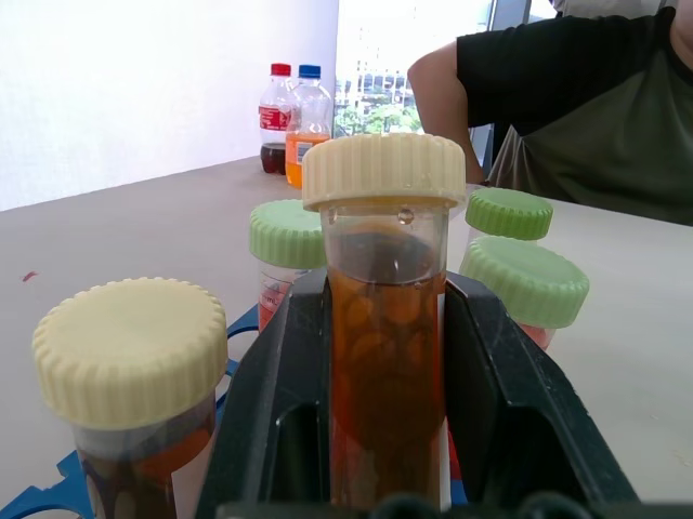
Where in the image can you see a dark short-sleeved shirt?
(574, 97)

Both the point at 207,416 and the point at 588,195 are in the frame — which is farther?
the point at 588,195

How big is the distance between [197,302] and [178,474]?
0.129ft

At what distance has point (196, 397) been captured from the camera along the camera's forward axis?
9.0 cm

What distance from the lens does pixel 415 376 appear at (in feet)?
0.26

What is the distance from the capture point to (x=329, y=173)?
7.8 centimetres

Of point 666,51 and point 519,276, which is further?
point 666,51

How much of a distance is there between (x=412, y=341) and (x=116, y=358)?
5.8 cm

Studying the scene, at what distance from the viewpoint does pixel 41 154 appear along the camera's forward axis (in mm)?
630

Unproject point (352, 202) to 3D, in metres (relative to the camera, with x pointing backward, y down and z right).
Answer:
(-0.077, -0.011, 0.001)

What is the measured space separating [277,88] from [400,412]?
1.991ft

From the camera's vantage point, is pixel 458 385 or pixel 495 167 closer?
pixel 458 385

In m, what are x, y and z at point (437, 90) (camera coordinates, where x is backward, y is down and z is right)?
(-0.794, -0.319, 0.170)

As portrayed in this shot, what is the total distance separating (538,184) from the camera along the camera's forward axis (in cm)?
82.2

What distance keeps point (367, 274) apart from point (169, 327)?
4.8cm

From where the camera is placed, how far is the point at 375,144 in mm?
73

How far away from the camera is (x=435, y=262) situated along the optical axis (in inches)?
3.18

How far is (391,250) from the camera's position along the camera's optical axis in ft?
0.25
